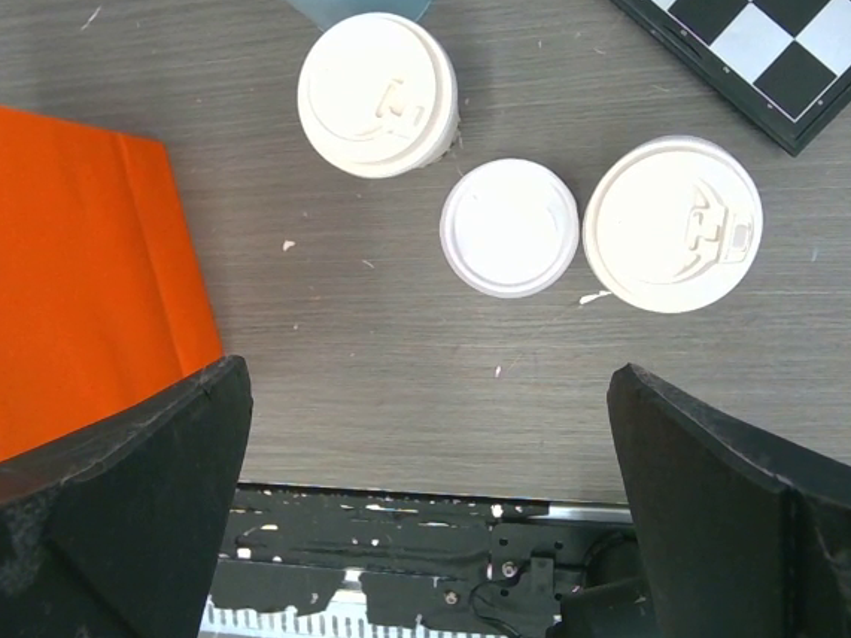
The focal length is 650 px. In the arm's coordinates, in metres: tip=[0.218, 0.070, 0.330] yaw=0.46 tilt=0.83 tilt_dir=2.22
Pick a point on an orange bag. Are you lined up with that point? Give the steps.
Orange bag: at (24, 310)
Spot straight below the gripper: (521, 290)
Gap right in the picture: about -0.251 m
Gap up in the picture: about -0.004 m
Picture right, in the arm's axes = (cos(yaw), sin(yaw)) = (cos(0.46), sin(0.46)) = (0.896, 0.444)
Picture up, in the arm's axes = (-sin(yaw), cos(yaw)) = (-0.444, 0.896)
Move = gap right * picture right + gap up * picture up = -0.251 * (0.896, 0.444) + (-0.004) * (-0.444, 0.896) = (-0.223, -0.115) m
Target = tip + move = (0.218, 0.070) + (-0.223, -0.115) = (-0.005, -0.045) m
Distance to move = sqrt((-0.223)^2 + (-0.115)^2) = 0.251 m
Lined up (within 0.02 m)? 0.251 >= 0.02, so no
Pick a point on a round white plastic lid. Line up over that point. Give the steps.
Round white plastic lid: at (674, 213)
Spot straight below the gripper: (521, 290)
Gap right in the picture: about 0.084 m
Gap up in the picture: about 0.046 m
Picture right, in the arm's axes = (cos(yaw), sin(yaw)) = (cos(0.46), sin(0.46)) = (0.896, 0.444)
Picture up, in the arm's axes = (-sin(yaw), cos(yaw)) = (-0.444, 0.896)
Move = gap right * picture right + gap up * picture up = 0.084 * (0.896, 0.444) + 0.046 * (-0.444, 0.896) = (0.055, 0.079) m
Target = tip + move = (0.218, 0.070) + (0.055, 0.079) = (0.273, 0.149) m
Distance to move = sqrt(0.055^2 + 0.079^2) = 0.096 m
Already lined up (within 0.02 m)? 0.096 >= 0.02, so no
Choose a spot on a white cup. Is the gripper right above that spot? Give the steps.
White cup: at (376, 76)
Spot straight below the gripper: (521, 290)
Gap right in the picture: about -0.072 m
Gap up in the picture: about 0.121 m
Picture right, in the arm's axes = (cos(yaw), sin(yaw)) = (cos(0.46), sin(0.46)) = (0.896, 0.444)
Picture up, in the arm's axes = (-sin(yaw), cos(yaw)) = (-0.444, 0.896)
Move = gap right * picture right + gap up * picture up = -0.072 * (0.896, 0.444) + 0.121 * (-0.444, 0.896) = (-0.118, 0.076) m
Target = tip + move = (0.218, 0.070) + (-0.118, 0.076) = (0.100, 0.146) m
Distance to move = sqrt((-0.118)^2 + 0.076^2) = 0.140 m
Lined up (within 0.02 m)? 0.140 >= 0.02, so no
